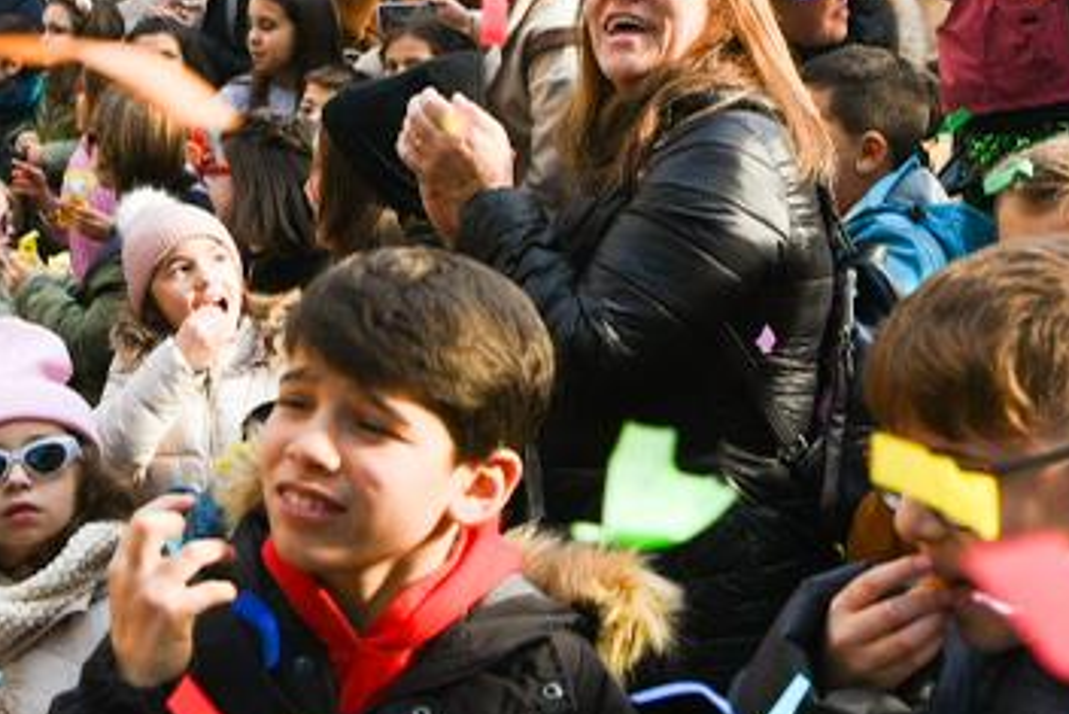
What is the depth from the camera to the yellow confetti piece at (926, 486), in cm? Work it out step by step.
Edges: (867, 456), (1001, 514)
True size across the view ≈ 14.9 cm
Size in the image = √((1001 - 867)² + (514 - 456)²) = 146 px
Focal length ≈ 2010 px
Depth = focal length × true size / size in the image = 2010 × 14.9 / 146 = 205.1 cm
